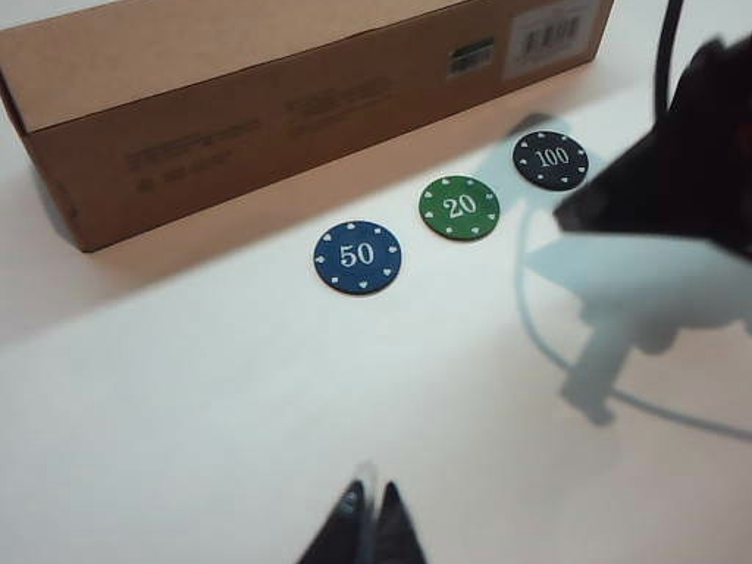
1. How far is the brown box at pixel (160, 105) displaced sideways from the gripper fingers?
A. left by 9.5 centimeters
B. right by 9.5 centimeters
A
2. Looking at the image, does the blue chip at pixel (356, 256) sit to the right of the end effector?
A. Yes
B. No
B
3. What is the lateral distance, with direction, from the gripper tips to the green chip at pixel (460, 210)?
Right by 1.9 centimeters
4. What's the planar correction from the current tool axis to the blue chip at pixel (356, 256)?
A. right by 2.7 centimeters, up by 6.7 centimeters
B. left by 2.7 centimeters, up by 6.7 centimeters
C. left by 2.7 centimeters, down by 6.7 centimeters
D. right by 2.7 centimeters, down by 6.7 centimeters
C
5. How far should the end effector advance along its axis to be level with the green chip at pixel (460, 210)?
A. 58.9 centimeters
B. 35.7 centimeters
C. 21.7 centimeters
C
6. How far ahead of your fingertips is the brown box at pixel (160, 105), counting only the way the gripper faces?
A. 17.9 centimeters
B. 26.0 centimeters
A
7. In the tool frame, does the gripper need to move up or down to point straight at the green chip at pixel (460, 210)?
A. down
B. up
A
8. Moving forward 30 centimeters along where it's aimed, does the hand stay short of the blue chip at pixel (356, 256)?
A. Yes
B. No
B
